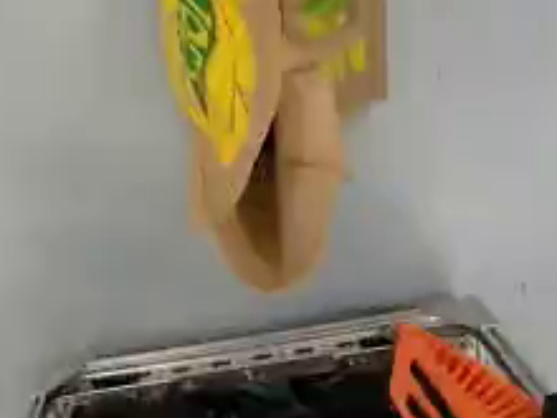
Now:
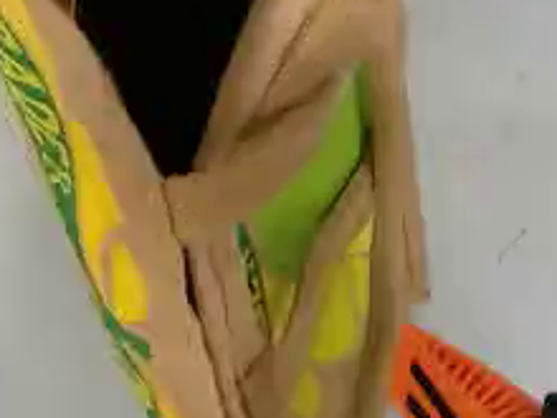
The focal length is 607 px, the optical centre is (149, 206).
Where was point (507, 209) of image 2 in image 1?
[446, 30]
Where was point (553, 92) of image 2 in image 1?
out of view
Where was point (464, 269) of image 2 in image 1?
[412, 78]
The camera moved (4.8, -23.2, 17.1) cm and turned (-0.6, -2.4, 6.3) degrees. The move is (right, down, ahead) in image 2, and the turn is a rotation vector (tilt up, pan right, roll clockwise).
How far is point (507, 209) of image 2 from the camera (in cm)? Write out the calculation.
In image 1: (446, 30)
Lens distortion: small
With the camera's turn undone = (446, 30) rotated by (0.6, 2.4, -6.3) degrees = (457, -14)
Parallax in y = -14 - 209 = -223 px
Pixels from centre = -14 - 206 = -220 px
Depth = (focal length × move down - pixels from centre × move ahead) / parallax = (607 × (-23.2) - (-220) × 17.1) / (-223) = (-14082.4 - (-3762)) / (-223) = -10320.4 / (-223) = 46.3 cm
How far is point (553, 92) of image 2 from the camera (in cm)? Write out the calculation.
In image 1: out of view, so can't triangulate
Estimated depth ≈ 42.7 cm
